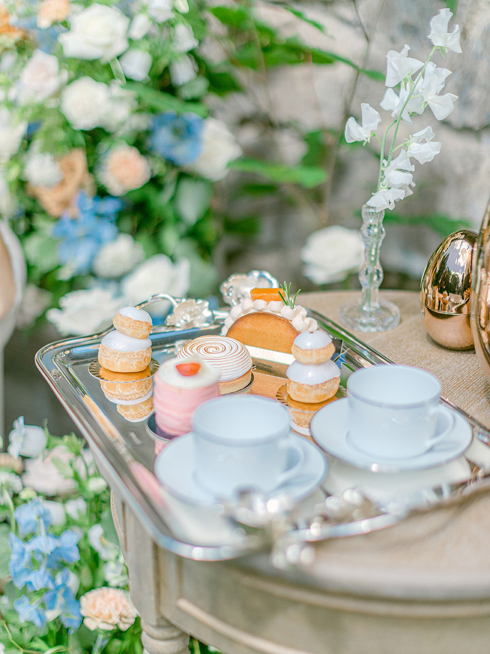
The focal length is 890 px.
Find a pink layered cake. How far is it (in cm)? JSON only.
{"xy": [182, 391], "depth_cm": 79.5}
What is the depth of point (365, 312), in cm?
115.8
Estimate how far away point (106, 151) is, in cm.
136.0
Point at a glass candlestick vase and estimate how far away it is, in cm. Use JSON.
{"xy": [371, 282], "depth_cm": 114.4}
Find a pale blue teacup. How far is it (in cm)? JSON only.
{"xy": [243, 445], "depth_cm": 70.1}
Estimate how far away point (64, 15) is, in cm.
128.6
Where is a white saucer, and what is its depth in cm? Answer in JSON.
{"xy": [194, 494], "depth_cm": 72.0}
